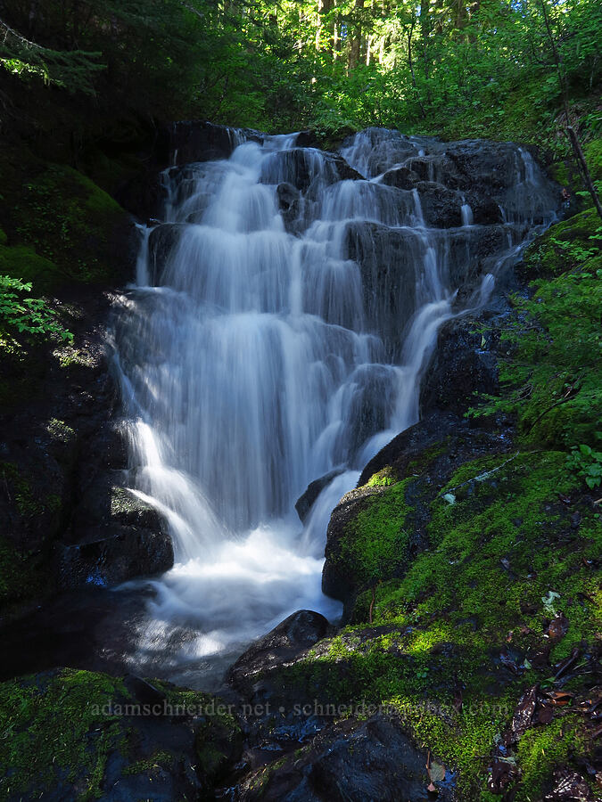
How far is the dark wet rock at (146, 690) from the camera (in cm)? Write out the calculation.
Edges: (126, 676), (160, 704)
Physical size ≈ 27.0 cm
Size in the image = sqrt((160 - 126)^2 + (704 - 676)^2) = 44 px
Focal length ≈ 460 px
Distance from the camera = focal length * physical size / size in the image = 460 * 27.0 / 44 = 282.3 cm
